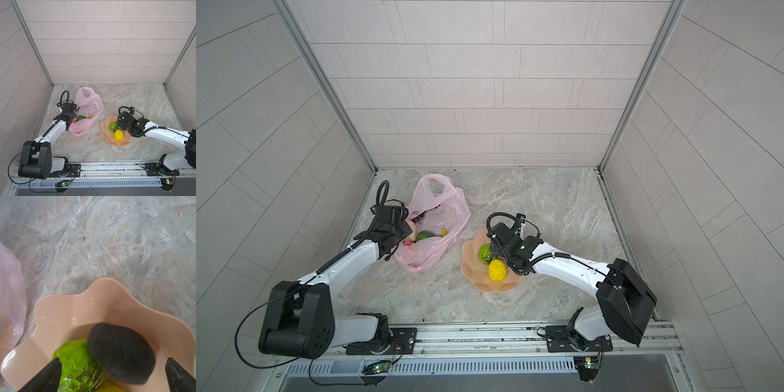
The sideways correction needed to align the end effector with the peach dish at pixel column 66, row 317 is 2.9 in to the left.
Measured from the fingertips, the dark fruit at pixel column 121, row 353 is 1.5 in away.
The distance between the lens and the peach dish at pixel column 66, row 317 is 7.0 in.
